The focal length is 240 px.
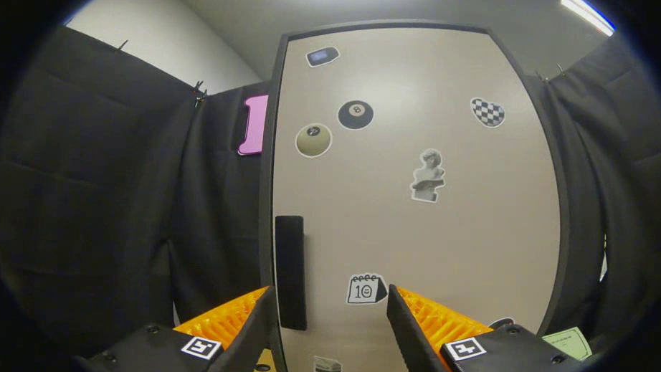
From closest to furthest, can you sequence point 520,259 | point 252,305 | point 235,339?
point 235,339, point 252,305, point 520,259

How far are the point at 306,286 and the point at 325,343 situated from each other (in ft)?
0.311

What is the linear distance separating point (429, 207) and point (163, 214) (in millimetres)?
1148

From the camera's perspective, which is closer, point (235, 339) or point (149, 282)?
point (235, 339)

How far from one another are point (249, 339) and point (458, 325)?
0.104m

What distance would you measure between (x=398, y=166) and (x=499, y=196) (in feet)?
0.414

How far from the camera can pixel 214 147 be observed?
97.1 cm

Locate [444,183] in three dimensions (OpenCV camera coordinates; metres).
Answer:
(0.125, -0.004, 0.229)

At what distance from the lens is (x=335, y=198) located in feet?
0.841

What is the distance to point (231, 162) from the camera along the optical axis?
93.7 centimetres

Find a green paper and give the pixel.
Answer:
[567,342]

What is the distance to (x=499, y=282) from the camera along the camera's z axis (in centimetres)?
18.7

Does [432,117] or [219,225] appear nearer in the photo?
[432,117]

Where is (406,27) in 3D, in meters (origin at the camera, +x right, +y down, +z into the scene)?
(0.125, -0.306, 0.283)

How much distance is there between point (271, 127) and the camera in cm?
29.6

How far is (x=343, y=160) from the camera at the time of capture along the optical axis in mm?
263

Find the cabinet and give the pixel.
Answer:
[433,231]

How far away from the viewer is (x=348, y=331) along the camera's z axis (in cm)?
22.1

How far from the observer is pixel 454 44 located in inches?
10.04
